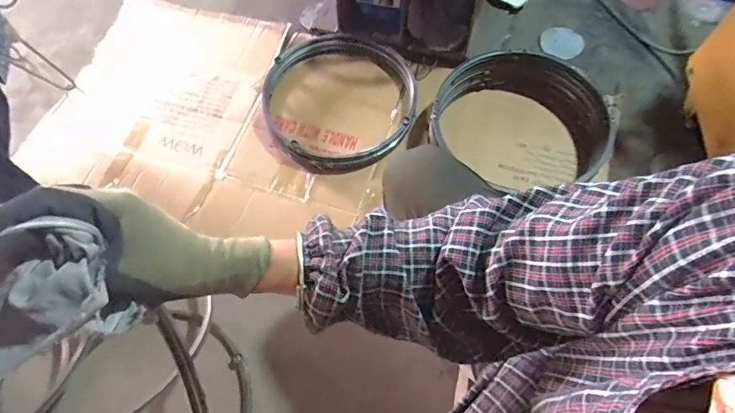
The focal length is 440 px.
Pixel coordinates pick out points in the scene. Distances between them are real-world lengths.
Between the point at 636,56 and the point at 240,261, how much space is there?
1.313 metres

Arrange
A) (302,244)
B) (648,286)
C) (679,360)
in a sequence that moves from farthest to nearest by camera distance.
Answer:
(302,244), (648,286), (679,360)

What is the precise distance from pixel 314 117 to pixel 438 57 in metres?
0.394

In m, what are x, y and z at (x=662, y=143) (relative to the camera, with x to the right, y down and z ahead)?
(0.811, -0.173, 1.208)

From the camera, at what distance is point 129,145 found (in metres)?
1.171

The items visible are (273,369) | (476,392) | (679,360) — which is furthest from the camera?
(273,369)

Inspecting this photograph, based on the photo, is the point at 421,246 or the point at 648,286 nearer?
the point at 648,286

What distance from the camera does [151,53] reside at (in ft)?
4.330

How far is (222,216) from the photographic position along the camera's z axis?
1.052 meters

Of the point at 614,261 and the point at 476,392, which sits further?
the point at 476,392

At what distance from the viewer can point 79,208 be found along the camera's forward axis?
0.295 meters

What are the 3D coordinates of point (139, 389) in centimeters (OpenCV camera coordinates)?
(-52.2, 41.9, 100.4)

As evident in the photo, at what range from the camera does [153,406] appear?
36.17 inches

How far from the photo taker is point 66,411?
90.2cm

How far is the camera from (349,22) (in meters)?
1.311

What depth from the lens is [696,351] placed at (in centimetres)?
22.5

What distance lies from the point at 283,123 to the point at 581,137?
77.2 cm

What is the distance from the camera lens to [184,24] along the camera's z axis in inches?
52.60

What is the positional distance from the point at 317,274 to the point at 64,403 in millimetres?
880

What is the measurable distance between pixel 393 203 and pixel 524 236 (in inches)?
11.77

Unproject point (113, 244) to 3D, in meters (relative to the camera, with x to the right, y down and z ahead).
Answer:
(-0.177, 0.026, 0.306)

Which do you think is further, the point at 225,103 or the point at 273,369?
the point at 225,103

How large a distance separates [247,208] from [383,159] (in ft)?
1.148
